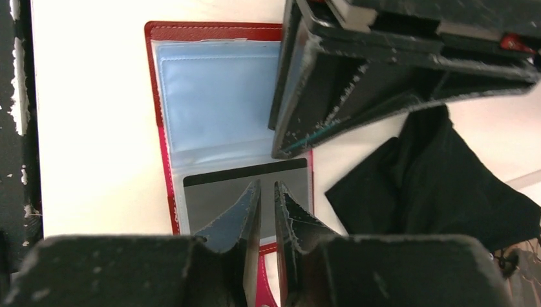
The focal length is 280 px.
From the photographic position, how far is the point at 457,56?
0.11m

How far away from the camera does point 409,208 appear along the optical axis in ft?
0.74

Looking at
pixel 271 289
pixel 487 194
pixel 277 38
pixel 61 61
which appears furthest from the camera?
pixel 487 194

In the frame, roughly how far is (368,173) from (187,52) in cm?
16.1

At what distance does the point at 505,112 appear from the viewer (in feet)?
0.94

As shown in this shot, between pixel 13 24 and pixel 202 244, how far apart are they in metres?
0.17

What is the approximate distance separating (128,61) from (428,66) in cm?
14.9

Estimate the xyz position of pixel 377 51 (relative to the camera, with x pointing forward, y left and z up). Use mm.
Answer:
(101, -39, 37)

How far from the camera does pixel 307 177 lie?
0.20m

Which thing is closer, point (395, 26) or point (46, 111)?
point (395, 26)

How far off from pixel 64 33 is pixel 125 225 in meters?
0.11

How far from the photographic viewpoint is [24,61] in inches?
5.46

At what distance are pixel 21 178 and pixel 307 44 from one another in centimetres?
16.2

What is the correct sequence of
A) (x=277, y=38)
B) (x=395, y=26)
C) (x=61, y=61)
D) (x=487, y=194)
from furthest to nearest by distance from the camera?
(x=487, y=194), (x=277, y=38), (x=61, y=61), (x=395, y=26)

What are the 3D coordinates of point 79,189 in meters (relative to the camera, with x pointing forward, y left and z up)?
(0.159, 0.110, -0.021)

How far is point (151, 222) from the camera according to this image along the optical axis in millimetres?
177

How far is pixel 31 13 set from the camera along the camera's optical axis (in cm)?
13.6

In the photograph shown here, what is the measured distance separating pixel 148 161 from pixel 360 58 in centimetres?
13.2

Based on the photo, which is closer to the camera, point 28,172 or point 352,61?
point 352,61

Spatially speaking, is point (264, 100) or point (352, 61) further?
point (264, 100)

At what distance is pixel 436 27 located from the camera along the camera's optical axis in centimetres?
10.1

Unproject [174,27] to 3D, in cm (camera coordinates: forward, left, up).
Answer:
(15.8, 5.5, 7.2)

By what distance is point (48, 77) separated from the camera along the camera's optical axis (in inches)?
5.64
